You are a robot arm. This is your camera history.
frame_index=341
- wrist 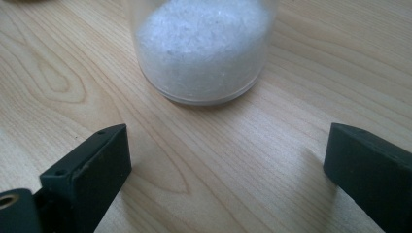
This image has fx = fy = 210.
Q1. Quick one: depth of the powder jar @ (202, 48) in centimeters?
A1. about 9.8 cm

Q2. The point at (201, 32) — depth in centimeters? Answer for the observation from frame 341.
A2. about 9.7 cm

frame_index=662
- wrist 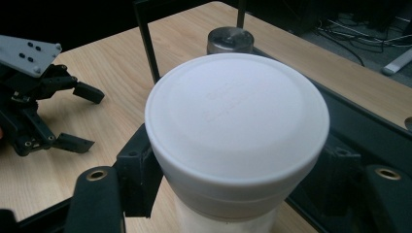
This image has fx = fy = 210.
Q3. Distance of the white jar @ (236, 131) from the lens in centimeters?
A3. about 5.6 cm

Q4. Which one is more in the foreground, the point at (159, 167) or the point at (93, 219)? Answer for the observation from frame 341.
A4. the point at (93, 219)

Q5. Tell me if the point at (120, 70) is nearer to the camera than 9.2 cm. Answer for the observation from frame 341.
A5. no

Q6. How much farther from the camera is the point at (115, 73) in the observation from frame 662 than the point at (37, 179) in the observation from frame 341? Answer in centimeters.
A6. 27.8 cm

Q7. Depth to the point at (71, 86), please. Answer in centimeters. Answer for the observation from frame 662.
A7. about 31.0 cm

